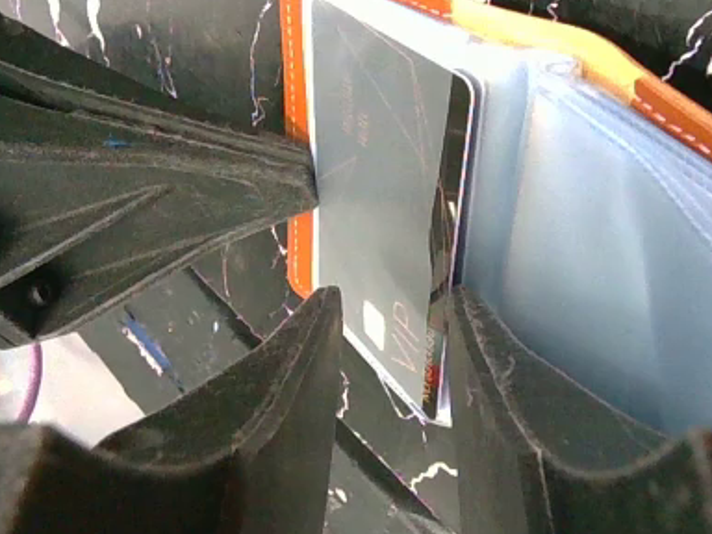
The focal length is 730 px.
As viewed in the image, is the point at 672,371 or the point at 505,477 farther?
the point at 672,371

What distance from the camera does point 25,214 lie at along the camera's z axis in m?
0.171

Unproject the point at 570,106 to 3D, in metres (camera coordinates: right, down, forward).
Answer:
(0.032, -0.024, 0.106)

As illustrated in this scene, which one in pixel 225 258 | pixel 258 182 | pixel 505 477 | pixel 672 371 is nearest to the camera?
pixel 505 477

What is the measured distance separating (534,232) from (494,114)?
21 mm

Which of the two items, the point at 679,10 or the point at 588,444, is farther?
the point at 679,10

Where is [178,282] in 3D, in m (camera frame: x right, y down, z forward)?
(-0.071, 0.006, 0.299)

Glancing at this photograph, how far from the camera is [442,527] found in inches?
8.96

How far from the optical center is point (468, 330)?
4.62 inches

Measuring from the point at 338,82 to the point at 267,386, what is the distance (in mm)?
82

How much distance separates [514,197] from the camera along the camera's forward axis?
12.3cm

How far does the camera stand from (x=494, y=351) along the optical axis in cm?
10.7

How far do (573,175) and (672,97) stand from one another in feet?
0.060

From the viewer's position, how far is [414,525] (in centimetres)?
23.9

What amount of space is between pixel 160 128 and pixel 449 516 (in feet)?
0.442

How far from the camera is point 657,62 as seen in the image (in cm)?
11.4

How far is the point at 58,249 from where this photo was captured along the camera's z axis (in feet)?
0.562

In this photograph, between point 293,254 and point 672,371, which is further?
point 293,254

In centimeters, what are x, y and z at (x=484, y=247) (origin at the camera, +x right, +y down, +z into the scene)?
(2.4, -0.4, 13.3)

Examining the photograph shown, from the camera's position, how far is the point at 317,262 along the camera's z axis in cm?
19.5

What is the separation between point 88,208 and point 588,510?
151 millimetres

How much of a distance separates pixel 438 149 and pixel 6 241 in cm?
10.7

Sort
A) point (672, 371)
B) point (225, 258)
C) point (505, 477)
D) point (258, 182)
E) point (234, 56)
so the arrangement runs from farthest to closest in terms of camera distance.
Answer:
point (225, 258)
point (234, 56)
point (258, 182)
point (672, 371)
point (505, 477)
